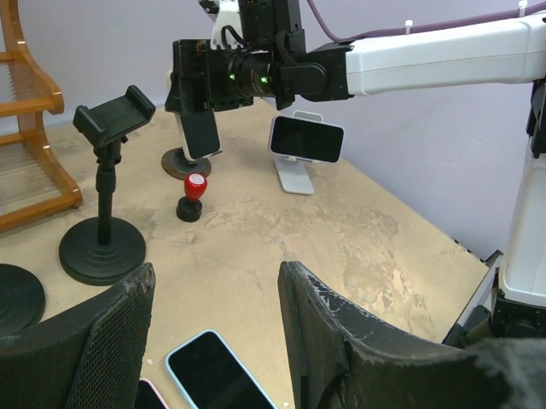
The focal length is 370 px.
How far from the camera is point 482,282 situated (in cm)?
70.7

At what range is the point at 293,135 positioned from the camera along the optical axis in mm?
699

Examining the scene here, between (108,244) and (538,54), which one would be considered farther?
(108,244)

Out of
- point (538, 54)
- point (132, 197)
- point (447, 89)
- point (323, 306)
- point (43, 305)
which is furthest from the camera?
point (447, 89)

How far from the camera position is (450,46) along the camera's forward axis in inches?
14.41

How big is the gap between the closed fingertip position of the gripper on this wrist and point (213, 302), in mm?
362

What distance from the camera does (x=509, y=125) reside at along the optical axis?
701 millimetres

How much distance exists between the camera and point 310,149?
717 millimetres

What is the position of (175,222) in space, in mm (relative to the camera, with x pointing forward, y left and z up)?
(568, 155, -29)

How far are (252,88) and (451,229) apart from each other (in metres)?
0.586

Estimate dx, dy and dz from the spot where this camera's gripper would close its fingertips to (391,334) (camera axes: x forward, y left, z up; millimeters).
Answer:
(-67, -45, -1)

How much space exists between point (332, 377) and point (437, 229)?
780mm

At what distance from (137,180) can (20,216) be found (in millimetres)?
195

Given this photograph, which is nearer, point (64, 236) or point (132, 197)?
point (64, 236)

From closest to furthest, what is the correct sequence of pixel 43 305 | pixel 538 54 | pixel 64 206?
1. pixel 538 54
2. pixel 43 305
3. pixel 64 206

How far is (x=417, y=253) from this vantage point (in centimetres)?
71.0

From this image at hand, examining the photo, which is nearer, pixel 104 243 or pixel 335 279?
pixel 104 243

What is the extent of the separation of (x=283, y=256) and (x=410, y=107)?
1.476 feet

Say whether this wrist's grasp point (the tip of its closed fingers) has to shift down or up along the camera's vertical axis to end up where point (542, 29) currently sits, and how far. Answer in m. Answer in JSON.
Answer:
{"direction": "up", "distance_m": 0.176}

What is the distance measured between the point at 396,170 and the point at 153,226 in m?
0.576

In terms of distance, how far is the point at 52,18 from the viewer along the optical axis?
550 millimetres

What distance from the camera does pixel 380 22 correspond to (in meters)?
0.788

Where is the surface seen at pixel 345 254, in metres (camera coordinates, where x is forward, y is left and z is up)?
(0.642, -0.124, -0.086)

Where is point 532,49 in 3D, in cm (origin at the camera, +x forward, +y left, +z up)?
(34.1, -22.8, 13.6)

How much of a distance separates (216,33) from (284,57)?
0.134 m

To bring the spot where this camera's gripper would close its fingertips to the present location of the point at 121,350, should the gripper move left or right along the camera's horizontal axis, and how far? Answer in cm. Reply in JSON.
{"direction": "left", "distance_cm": 2.3}

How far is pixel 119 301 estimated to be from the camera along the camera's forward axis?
9.9cm
